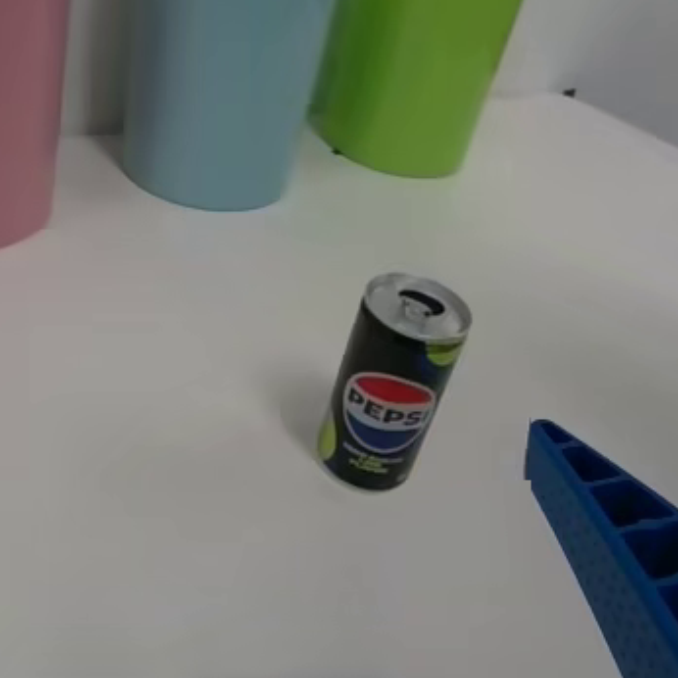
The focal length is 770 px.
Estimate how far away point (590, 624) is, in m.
0.348
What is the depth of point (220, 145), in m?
0.601
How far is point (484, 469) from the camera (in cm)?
42.5
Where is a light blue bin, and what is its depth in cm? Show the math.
Location: (230, 30)
Edges: (134, 35), (316, 65)
Span in the image = sqrt((316 - 134)**2 + (65 - 35)**2) = 184 px
True span ~ 14.3 cm
Depth = focal length * true span / span in the image = 770 * 14.3 / 184 = 59.8 cm
